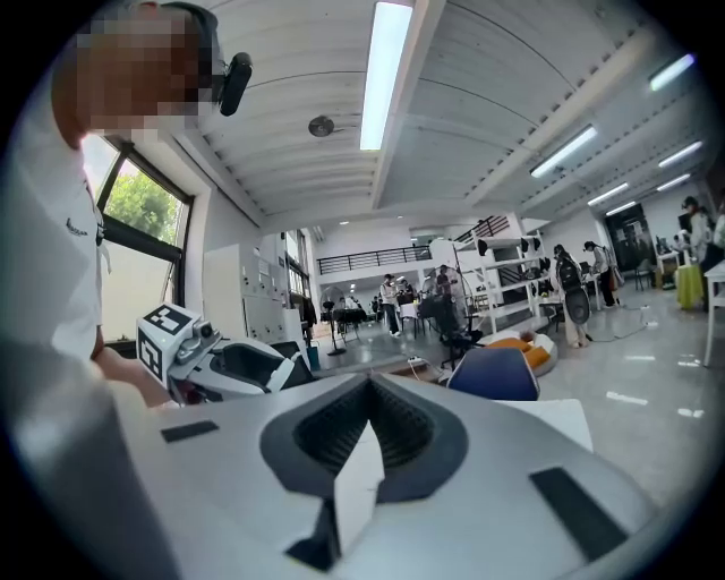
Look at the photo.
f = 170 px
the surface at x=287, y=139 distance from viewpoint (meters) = 1.34
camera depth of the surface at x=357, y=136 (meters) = 1.50
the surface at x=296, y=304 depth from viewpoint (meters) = 3.62
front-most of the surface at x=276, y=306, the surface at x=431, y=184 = surface at x=276, y=306
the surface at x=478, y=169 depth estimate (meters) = 2.16
